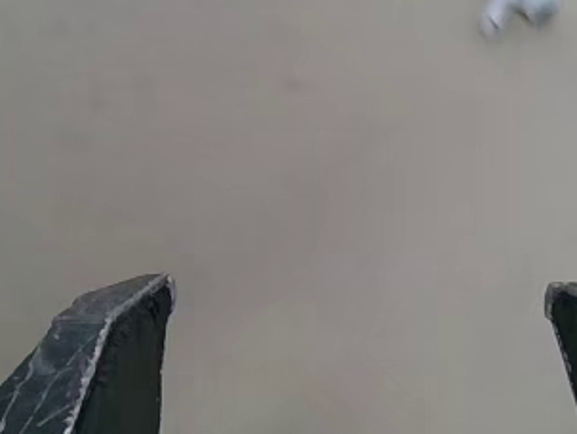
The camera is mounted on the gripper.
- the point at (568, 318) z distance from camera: 10 centimeters
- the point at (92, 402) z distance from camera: 7 centimeters
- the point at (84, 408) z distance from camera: 7 centimeters
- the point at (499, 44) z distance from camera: 22 centimeters
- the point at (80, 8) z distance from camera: 21 centimeters
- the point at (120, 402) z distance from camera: 8 centimeters
